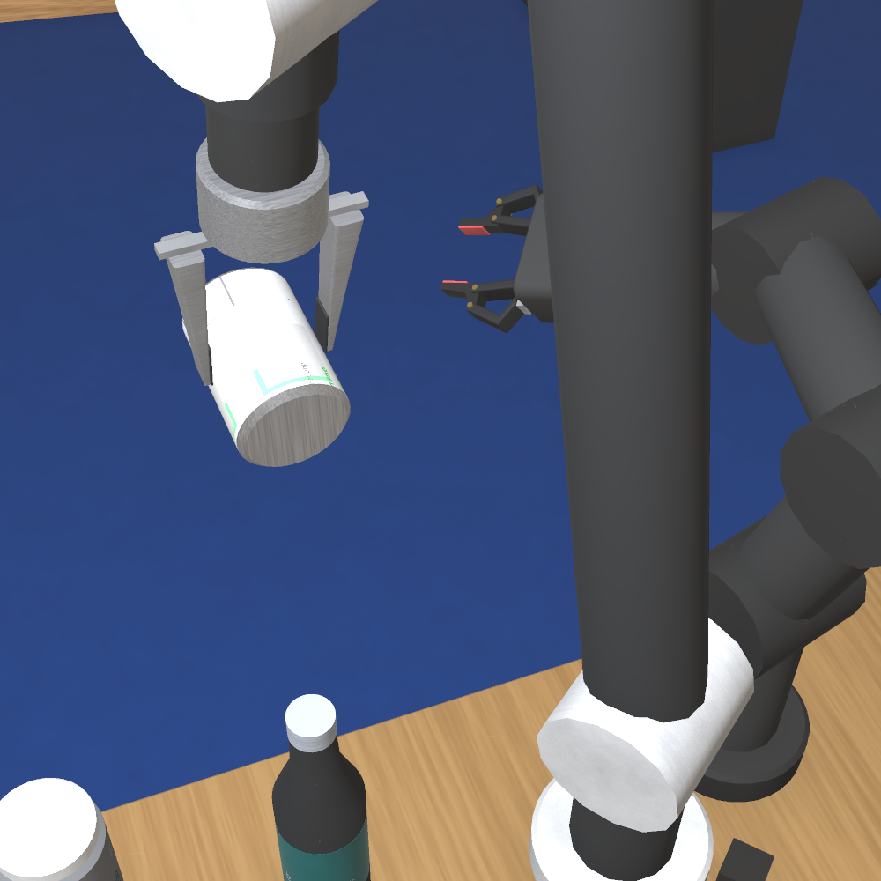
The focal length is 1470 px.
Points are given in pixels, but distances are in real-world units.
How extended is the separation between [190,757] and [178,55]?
4.642ft

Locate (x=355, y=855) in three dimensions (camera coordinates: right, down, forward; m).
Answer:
(-0.056, 0.272, 0.964)

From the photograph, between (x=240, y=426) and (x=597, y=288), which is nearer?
(x=597, y=288)

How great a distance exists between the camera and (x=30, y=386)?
2.414 m

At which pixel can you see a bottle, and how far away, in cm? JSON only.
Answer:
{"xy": [320, 801], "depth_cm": 91.1}

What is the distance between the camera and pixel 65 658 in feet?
6.734

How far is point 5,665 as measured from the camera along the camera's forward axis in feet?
6.705

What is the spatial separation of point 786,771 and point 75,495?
4.721ft

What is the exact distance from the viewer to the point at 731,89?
2.759 meters

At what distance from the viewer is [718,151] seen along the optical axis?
2.860m

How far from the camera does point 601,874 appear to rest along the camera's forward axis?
1018 mm

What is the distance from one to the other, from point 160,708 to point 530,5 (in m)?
1.556

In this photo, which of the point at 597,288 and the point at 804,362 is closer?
the point at 597,288

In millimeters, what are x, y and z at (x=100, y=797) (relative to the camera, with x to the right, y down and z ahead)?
(-440, 463, 1907)

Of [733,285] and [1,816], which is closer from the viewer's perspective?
[1,816]

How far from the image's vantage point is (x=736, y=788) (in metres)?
1.077

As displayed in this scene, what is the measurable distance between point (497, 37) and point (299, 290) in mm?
893

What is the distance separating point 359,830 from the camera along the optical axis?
0.949m
